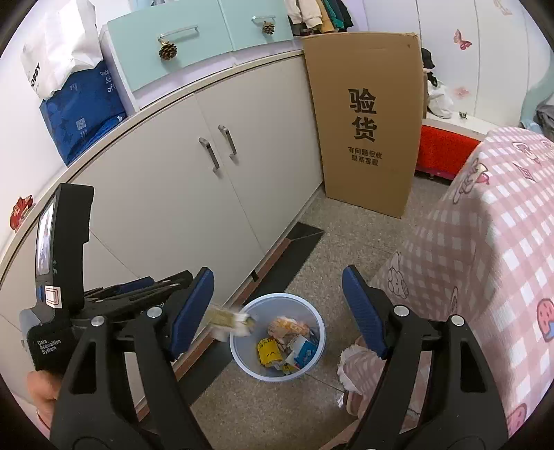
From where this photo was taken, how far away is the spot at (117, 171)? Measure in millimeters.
Its depth is about 344 millimetres.
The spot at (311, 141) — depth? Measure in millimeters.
Around 923 millimetres.
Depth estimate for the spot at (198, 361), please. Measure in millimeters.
Somewhere near 666 millimetres.
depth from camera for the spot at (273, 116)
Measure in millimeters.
That's 678 millimetres.
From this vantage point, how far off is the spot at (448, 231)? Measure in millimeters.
Around 154 millimetres.
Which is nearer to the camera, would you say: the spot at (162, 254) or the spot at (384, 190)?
The spot at (162, 254) is nearer.
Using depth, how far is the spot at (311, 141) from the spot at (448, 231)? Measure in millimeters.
I'd say 841 millimetres.
